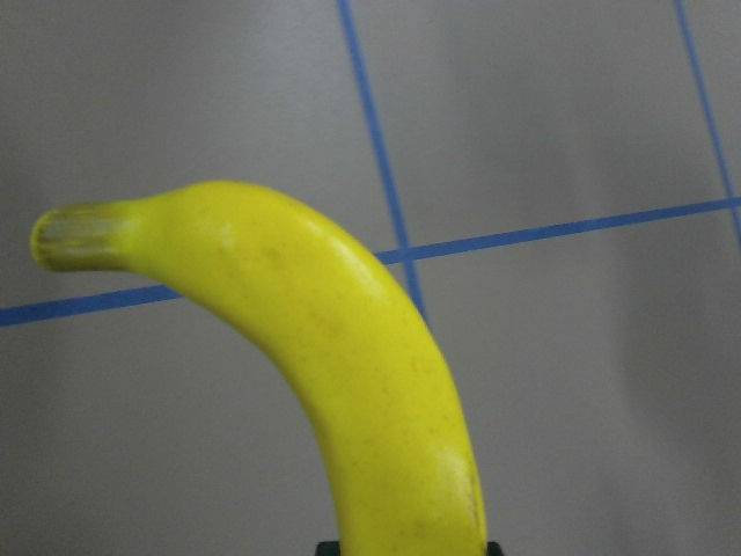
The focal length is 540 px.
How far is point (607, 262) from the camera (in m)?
0.526
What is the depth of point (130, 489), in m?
0.311
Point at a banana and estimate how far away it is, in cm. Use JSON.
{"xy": [240, 248], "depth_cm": 12.7}
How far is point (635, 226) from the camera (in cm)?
55.4
